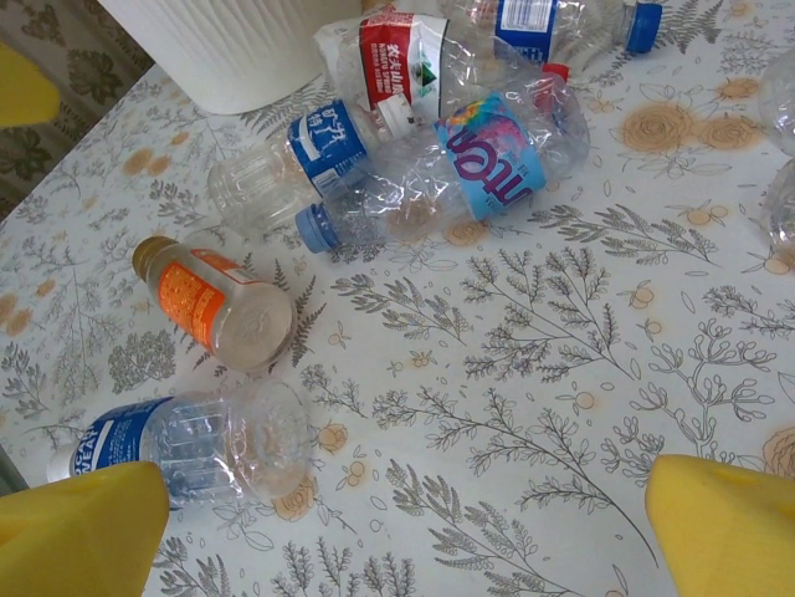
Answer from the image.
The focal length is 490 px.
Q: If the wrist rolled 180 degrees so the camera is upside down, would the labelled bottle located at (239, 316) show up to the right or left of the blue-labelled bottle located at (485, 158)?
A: Right
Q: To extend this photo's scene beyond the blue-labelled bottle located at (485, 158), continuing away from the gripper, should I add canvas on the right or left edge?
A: Right
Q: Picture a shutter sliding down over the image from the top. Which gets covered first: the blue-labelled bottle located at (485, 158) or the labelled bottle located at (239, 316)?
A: The blue-labelled bottle
